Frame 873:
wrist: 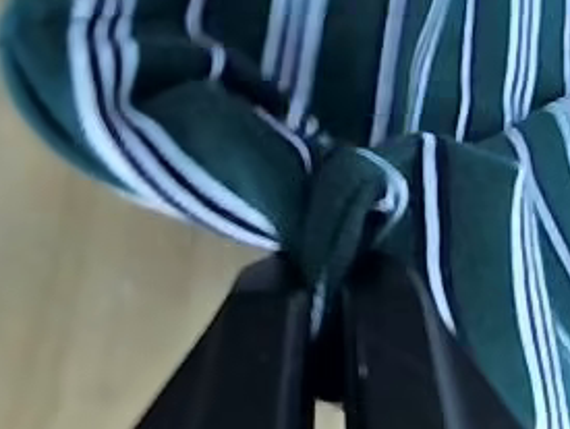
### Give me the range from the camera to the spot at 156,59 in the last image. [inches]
4.8 in

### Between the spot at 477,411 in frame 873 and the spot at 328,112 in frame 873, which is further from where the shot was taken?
the spot at 328,112 in frame 873

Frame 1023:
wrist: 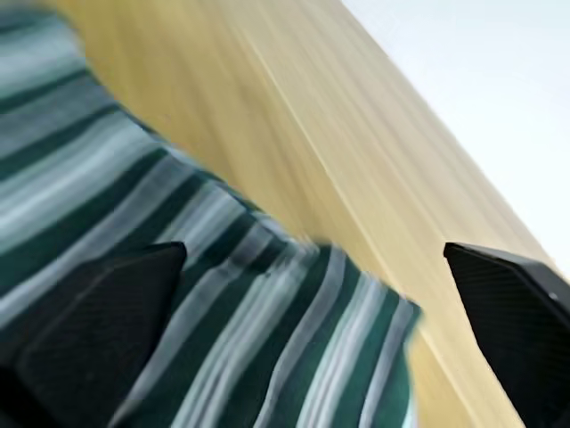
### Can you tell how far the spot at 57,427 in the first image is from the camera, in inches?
4.9 in

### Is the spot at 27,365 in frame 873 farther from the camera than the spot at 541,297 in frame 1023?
yep

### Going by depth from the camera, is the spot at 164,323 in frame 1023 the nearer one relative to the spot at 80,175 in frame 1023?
yep

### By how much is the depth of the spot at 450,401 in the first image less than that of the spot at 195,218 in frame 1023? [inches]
3.2 in

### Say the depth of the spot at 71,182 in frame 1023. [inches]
5.0 in

